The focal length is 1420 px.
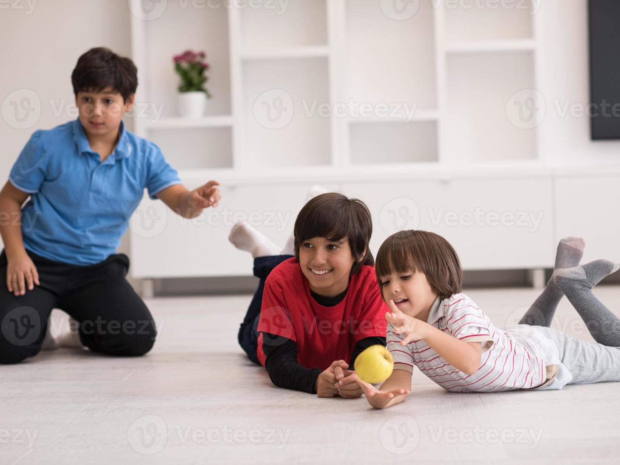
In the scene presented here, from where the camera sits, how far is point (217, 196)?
12.3 ft

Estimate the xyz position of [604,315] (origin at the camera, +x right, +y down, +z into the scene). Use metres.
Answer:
(0.65, 0.18, 3.13)

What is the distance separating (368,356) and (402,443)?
236 millimetres

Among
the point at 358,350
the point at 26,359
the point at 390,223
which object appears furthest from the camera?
the point at 390,223

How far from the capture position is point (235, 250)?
7.05 meters

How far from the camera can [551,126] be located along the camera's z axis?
7.48 metres

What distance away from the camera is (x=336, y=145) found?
715 centimetres

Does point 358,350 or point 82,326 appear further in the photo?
point 82,326

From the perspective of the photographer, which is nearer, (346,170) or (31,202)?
(31,202)

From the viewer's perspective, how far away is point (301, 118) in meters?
7.73

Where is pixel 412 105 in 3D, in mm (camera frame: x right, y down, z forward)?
(556, -688, 7646)

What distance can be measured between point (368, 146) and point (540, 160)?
3.43ft

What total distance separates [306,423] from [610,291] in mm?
4269

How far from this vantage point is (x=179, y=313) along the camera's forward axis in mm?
5912

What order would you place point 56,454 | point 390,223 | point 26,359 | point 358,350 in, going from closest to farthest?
point 56,454 < point 358,350 < point 26,359 < point 390,223

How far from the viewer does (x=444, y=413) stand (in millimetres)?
2520

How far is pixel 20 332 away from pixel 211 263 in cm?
329

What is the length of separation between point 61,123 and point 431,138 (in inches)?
79.9

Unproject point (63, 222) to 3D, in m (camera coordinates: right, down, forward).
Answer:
(-0.71, -0.03, 4.04)

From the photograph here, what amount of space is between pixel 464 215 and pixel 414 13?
4.24ft

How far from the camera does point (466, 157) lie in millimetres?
7686

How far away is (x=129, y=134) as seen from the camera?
4.29m

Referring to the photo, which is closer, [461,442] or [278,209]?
[461,442]
